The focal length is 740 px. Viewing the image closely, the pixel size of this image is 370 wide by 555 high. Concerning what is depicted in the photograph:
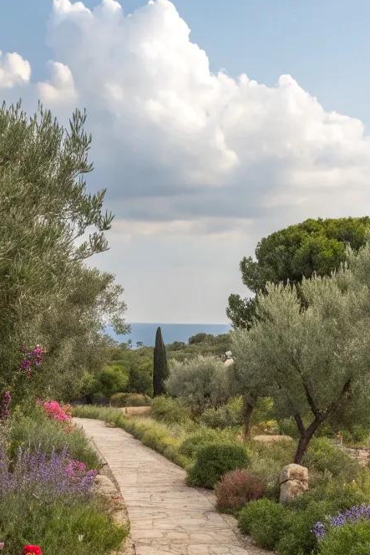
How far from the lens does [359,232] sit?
31.2 m

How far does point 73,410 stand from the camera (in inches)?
1160

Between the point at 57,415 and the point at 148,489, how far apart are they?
412 cm

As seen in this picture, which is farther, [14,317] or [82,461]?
[82,461]

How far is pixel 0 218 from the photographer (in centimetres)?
508

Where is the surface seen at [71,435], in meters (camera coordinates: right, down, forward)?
(-2.19, 3.03, 14.10)

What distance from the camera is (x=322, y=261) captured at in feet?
98.2

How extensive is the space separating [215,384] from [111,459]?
29.7 ft

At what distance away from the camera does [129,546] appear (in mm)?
9074

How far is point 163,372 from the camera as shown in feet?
110

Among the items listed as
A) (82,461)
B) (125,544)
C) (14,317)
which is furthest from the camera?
(82,461)

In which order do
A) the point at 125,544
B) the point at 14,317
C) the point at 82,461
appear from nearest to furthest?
the point at 14,317 → the point at 125,544 → the point at 82,461

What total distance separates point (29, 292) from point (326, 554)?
162 inches

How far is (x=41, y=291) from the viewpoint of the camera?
19.5ft

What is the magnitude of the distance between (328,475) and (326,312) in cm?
299

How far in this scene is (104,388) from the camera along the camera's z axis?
38.3m

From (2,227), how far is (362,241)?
85.2ft

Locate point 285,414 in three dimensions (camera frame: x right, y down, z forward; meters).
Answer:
(1.93, 2.62, 14.05)

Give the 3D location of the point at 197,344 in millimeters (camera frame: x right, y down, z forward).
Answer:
(939, 5110, 55901)

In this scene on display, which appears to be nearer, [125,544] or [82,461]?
[125,544]

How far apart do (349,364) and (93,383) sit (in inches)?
1031

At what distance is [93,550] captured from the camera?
7.11 m
